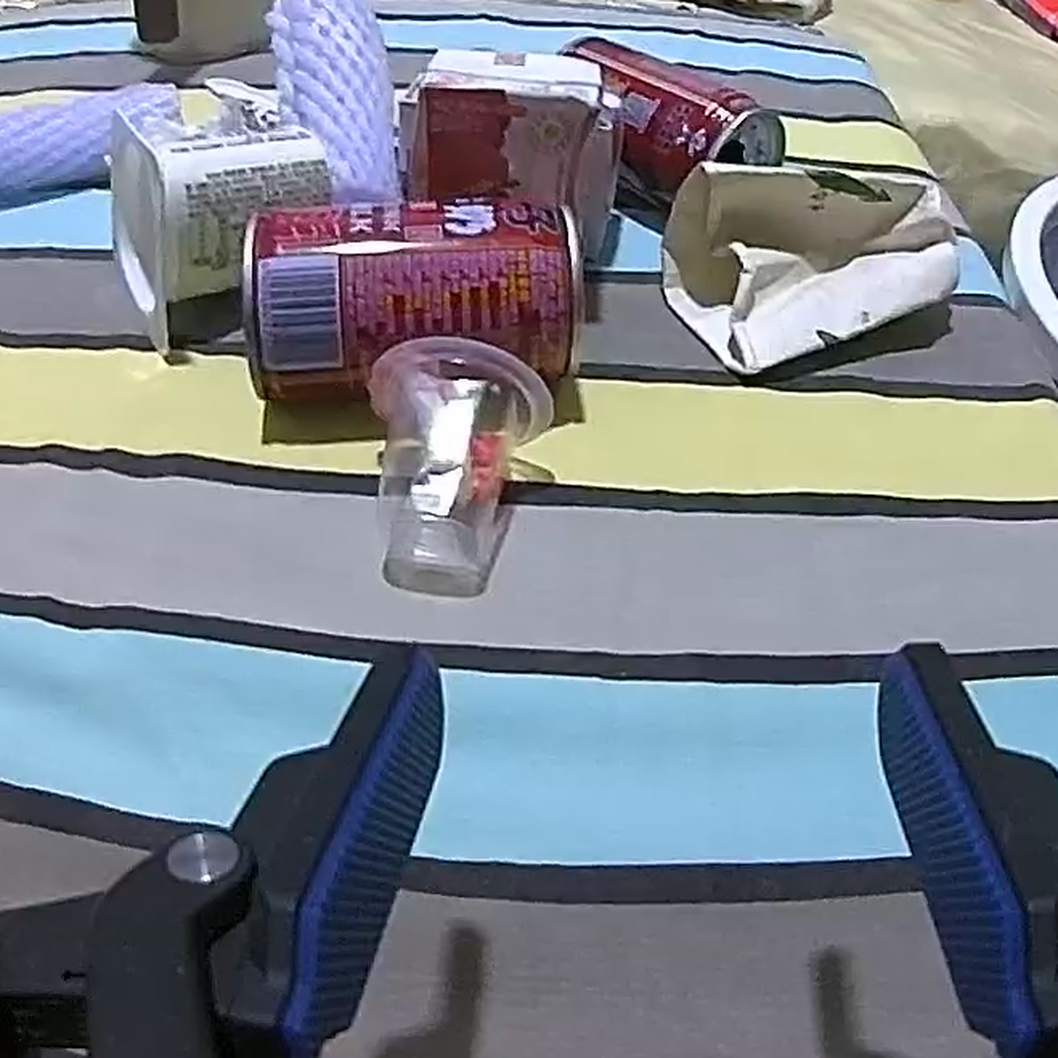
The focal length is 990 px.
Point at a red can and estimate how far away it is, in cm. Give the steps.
Position in the image: (352, 280)
Opposite edges: (243, 308), (580, 287)
Span in the image = √((580 - 243)² + (308 - 287)²) = 338 px
True span ≈ 8.4 cm
Depth = focal length · true span / span in the image = 990 · 8.4 / 338 = 24.6 cm
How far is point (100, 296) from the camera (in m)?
0.286
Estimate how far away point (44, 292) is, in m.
0.284
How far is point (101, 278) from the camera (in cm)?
29.4
